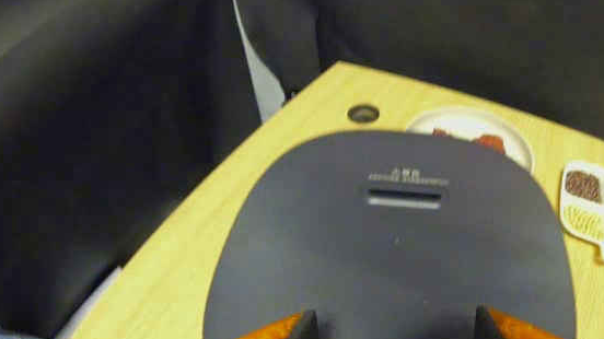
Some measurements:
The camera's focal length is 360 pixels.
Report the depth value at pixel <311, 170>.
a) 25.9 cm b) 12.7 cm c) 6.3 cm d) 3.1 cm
a
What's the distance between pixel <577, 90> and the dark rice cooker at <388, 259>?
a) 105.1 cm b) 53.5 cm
b
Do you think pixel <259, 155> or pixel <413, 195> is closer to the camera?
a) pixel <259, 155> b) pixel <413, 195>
b
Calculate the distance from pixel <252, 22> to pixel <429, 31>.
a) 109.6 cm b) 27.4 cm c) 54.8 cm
c
